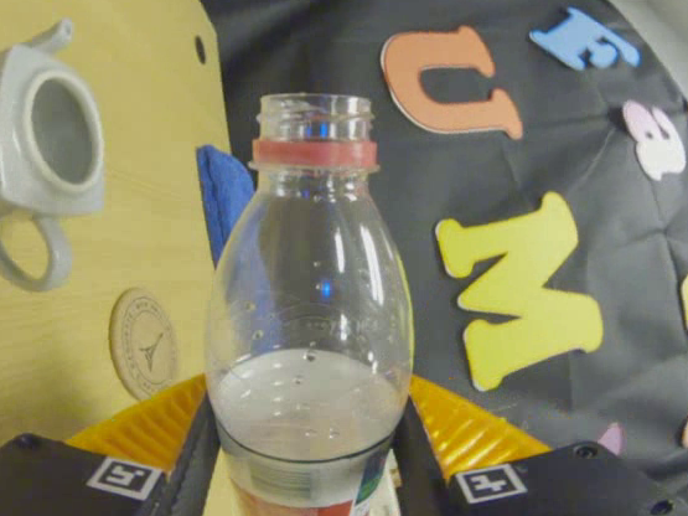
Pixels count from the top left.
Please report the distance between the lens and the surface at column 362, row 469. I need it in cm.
11 centimeters
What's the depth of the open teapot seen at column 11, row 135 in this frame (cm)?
8 centimeters
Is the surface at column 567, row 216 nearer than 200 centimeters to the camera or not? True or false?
true
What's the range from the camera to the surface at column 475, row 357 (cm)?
67 centimeters
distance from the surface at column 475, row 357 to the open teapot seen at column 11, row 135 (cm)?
72 centimeters
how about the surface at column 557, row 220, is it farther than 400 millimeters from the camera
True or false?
true
